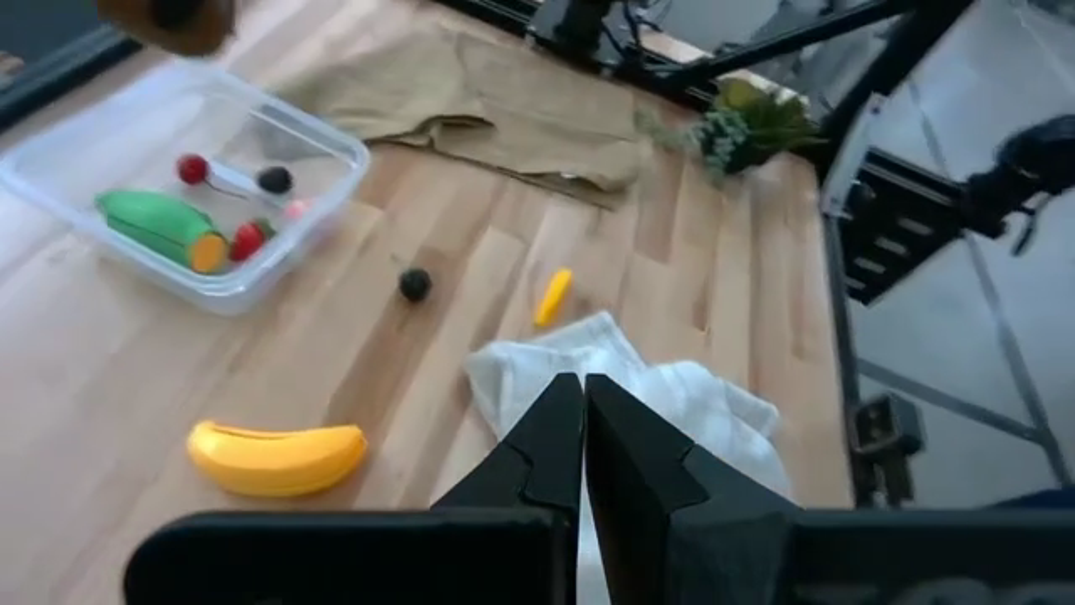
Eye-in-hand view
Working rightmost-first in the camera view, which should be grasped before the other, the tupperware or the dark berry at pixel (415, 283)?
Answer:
The dark berry
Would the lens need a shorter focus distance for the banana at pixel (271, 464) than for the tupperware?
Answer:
Yes
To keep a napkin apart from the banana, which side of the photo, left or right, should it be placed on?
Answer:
Right
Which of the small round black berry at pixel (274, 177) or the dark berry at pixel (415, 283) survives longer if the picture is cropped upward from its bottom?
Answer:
The small round black berry
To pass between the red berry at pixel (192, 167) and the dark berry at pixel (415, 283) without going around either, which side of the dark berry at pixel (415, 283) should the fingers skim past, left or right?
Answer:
Left
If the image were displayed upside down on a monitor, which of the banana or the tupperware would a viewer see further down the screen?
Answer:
The tupperware
